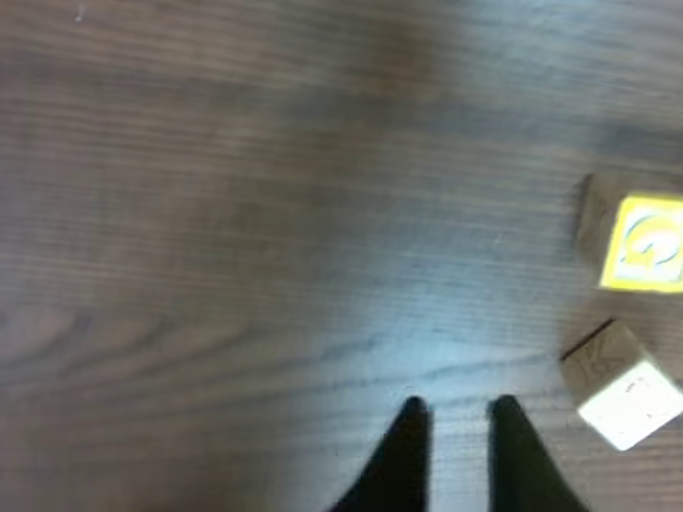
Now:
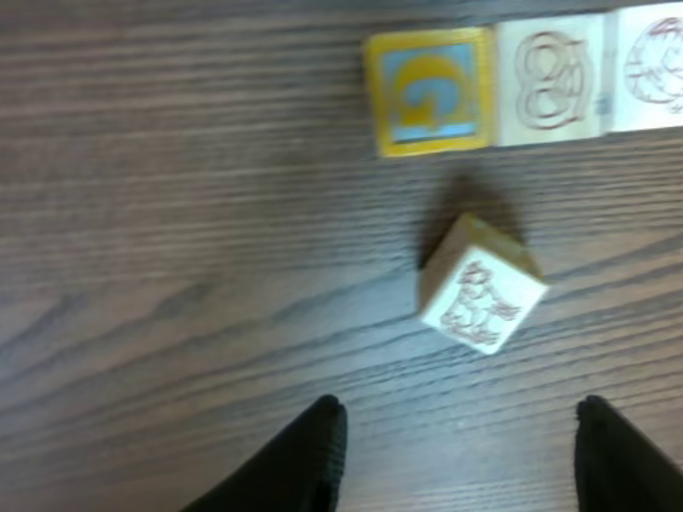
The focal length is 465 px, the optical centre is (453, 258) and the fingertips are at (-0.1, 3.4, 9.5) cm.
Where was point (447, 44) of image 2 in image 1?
[682, 212]
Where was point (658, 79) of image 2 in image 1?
out of view
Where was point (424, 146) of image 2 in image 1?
[636, 283]
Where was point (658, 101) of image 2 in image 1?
out of view
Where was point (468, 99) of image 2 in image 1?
[682, 254]
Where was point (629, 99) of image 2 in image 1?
out of view
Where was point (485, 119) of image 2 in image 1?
out of view
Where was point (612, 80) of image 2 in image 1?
out of view
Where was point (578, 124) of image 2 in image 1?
out of view
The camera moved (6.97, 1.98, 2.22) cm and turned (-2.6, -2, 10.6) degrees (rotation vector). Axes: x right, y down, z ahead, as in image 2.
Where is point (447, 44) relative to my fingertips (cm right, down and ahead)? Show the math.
Match in image 1: (682, 212)
Lens distortion: small
With the camera's turn undone = (682, 212) rotated by (2.6, 2, -10.6) degrees = (690, 146)
Shift in x = 690 - 447 = 243 px
Pixels from centre = 690 - 453 = 237 px
Depth = (focal length · move right - pixels from centre · move ahead) / shift = (465 · 6.97 - 237 · 2.22) / 243 = (3241.05 - 526.14) / 243 = 2714.91 / 243 = 11.2 cm
Right of the camera = (x - centre x) · depth / focal length = (447 - 453) · 11.2 / 465 = -0.1 cm
Down from the camera = (y - centre y) · depth / focal length = (44 - 258) · 11.2 / 465 = -5.2 cm
From the fingertips = (right, down, depth) - fingertips = (-0.1, -5.2, 11.2) - (-0.1, 3.4, 9.5) = (0.0, -8.6, 1.7) cm
Is that point where the fingertips would close? no
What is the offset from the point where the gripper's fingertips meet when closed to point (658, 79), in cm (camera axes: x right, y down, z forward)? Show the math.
Match in image 1: out of view, so can't triangulate
Depth by eye ≈ 11.8 cm
Right of the camera = (x - centre x) · depth / focal length = (658 - 453) · 11.8 / 465 = 5.2 cm
Down from the camera = (y - centre y) · depth / focal length = (79 - 258) · 11.8 / 465 = -4.5 cm
From the fingertips = (right, down, depth) - fingertips = (5.2, -4.5, 11.8) - (-0.1, 3.4, 9.5) = (5.3, -7.9, 2.3) cm
Is that point where the fingertips would close? no
